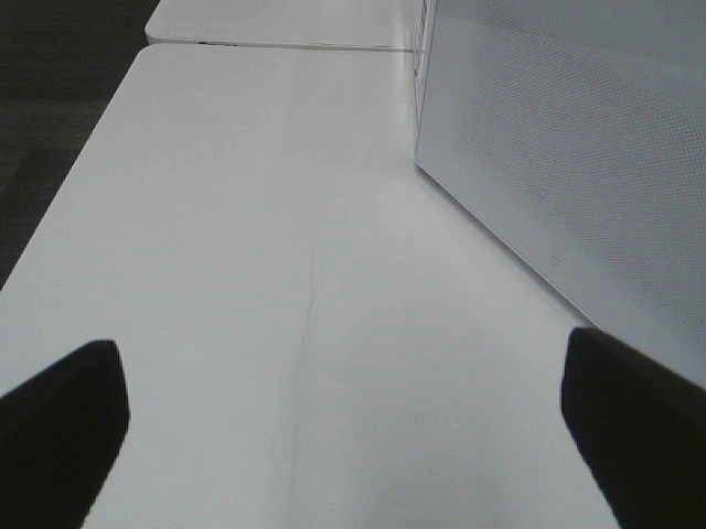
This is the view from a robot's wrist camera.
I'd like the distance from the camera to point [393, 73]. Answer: 69.4 centimetres.
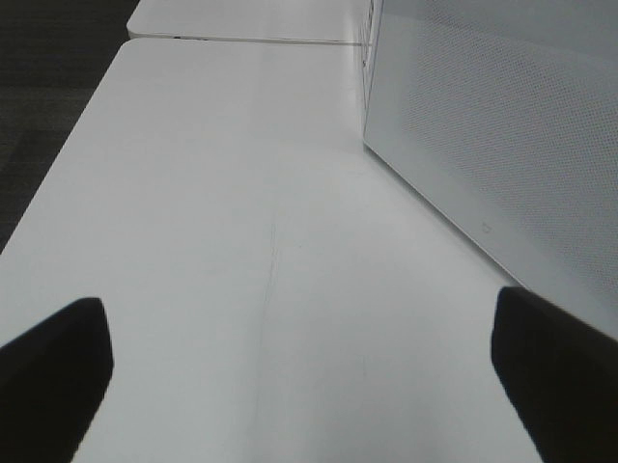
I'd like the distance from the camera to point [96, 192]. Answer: 51.9 centimetres.
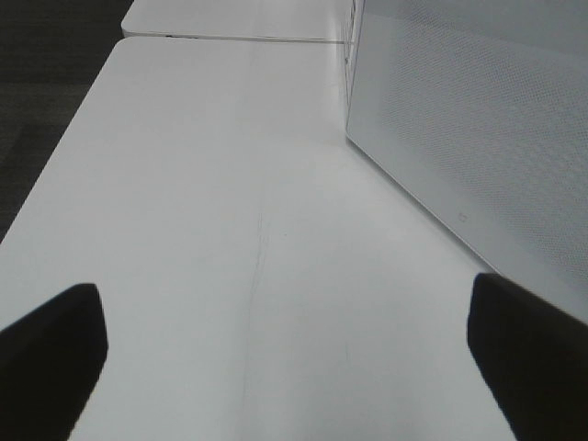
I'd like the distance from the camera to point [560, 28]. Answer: 29.1 centimetres.
